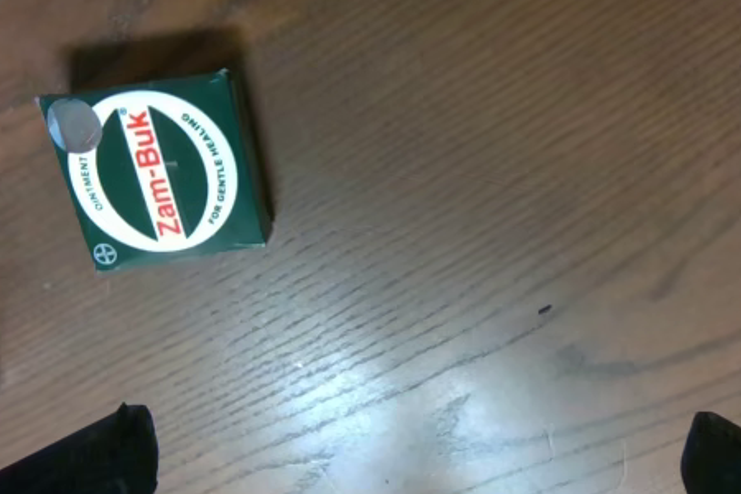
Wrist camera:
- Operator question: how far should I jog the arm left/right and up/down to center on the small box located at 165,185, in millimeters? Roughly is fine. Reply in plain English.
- You'd go 87 mm left and 17 mm up.
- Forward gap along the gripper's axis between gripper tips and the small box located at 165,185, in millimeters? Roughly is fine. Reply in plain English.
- That'd be 104 mm.
